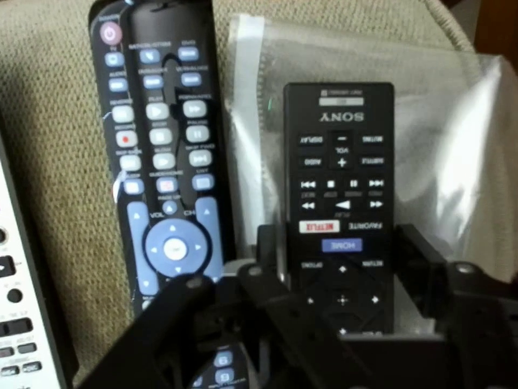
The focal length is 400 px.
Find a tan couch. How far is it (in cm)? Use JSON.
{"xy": [49, 108], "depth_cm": 19.3}
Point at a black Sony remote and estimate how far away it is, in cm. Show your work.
Location: (341, 178)
Opposite edges: (284, 208), (393, 208)
Size in pixels = 393 − 284 = 109 px
Real size ≈ 4.4 cm
Depth = focal length × real size / size in pixels = 400 × 4.4 / 109 = 16.1 cm
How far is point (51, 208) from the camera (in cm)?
19.2
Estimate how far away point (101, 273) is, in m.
0.197
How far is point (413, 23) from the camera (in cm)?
20.8
